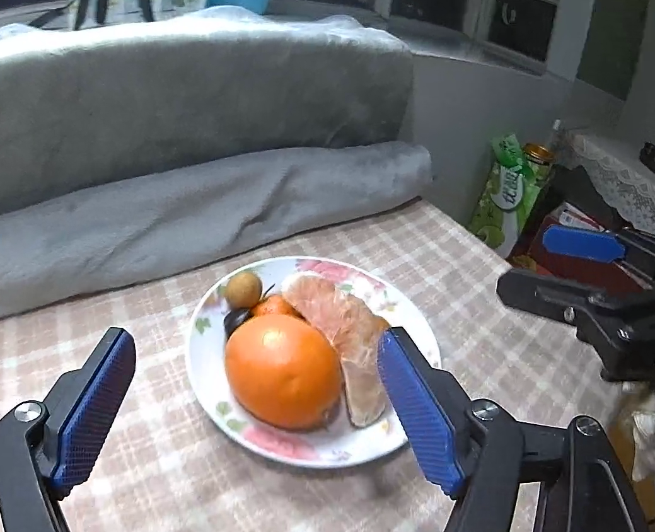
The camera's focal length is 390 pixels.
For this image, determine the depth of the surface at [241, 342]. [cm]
21.9 cm
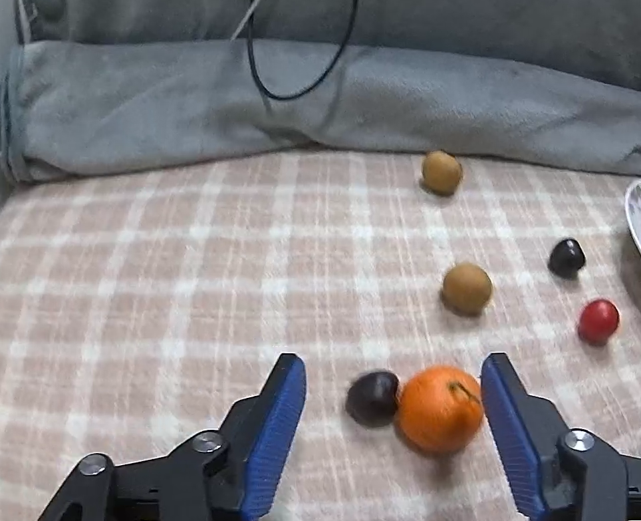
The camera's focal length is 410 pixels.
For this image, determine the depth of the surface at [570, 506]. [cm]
5.6 cm
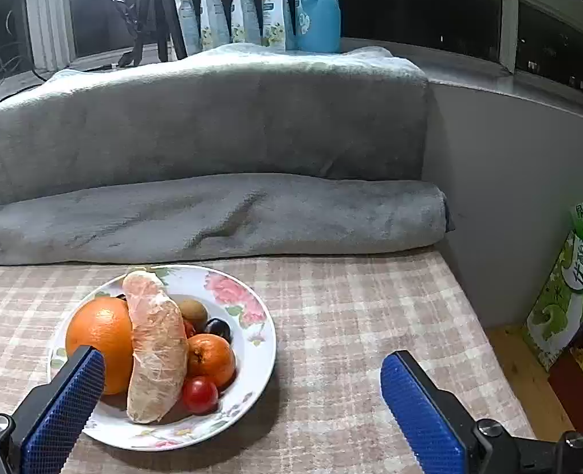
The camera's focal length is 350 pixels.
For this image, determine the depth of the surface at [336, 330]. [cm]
29.8 cm
